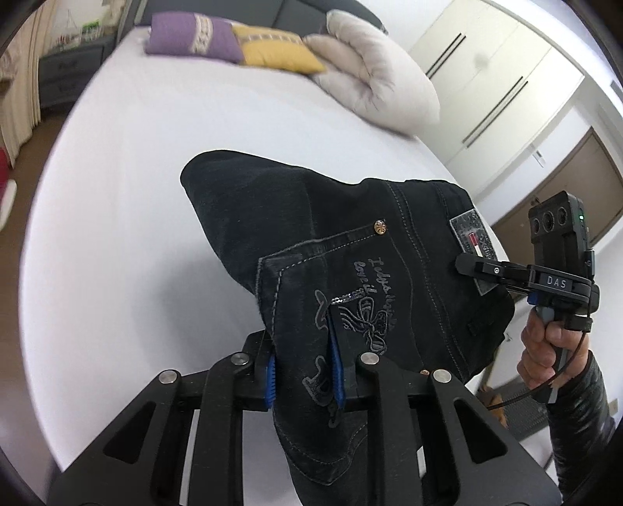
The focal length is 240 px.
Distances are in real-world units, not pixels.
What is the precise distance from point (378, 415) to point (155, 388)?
64mm

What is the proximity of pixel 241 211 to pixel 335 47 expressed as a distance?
1.120m

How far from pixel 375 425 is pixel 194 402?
54mm

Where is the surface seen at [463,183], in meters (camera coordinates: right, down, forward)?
(1.660, -0.708, 2.097)

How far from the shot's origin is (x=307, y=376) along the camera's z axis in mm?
82

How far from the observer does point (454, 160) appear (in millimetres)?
2058

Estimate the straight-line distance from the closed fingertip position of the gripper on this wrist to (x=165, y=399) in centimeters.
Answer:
9.1

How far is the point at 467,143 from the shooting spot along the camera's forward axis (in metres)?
1.905

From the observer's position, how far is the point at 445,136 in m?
2.009

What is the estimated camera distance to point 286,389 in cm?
7.9

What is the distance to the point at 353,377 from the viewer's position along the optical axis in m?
0.069

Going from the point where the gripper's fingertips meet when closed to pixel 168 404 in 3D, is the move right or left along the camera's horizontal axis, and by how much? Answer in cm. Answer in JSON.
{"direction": "left", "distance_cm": 3.8}

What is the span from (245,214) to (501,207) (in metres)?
2.841

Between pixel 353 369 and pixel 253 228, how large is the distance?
0.066 m

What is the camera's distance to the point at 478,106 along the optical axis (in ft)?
5.355

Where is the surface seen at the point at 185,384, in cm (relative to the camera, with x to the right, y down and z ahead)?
(-3.9, 4.3, 6.1)

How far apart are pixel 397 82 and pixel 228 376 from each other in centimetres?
97.1

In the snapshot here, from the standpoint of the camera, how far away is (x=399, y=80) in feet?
2.235

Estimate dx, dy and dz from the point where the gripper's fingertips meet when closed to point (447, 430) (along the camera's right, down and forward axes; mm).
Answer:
(36, 11, -91)

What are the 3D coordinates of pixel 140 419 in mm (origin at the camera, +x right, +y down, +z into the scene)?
(-46, 47, 42)

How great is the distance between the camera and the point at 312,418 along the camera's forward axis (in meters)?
0.078
